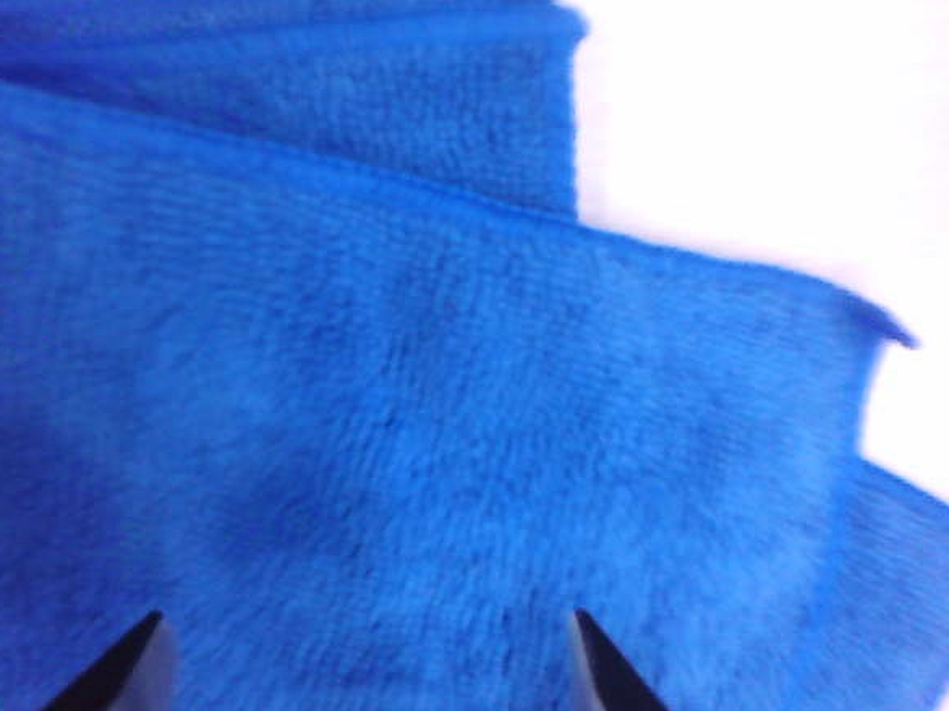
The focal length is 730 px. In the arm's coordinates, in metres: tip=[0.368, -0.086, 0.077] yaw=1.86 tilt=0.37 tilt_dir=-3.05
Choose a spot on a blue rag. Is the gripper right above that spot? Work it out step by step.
Blue rag: at (327, 404)
Spot straight below the gripper: (375, 536)
Gap right in the picture ~ -0.008 m
Gap up in the picture ~ 0.022 m
Picture right, in the arm's axes = (cos(yaw), sin(yaw)) = (cos(1.86), sin(1.86)) = (-0.285, 0.958)
Picture up, in the arm's axes = (-sin(yaw), cos(yaw)) = (-0.958, -0.285)
Move = gap right * picture right + gap up * picture up = -0.008 * (-0.285, 0.958) + 0.022 * (-0.958, -0.285) = (-0.019, -0.014) m
Target = tip + move = (0.368, -0.086) + (-0.019, -0.014) = (0.349, -0.100) m
Distance to move = sqrt((-0.019)**2 + (-0.014)**2) = 0.024 m
Lined up (within 0.02 m)? 0.024 >= 0.02, so no
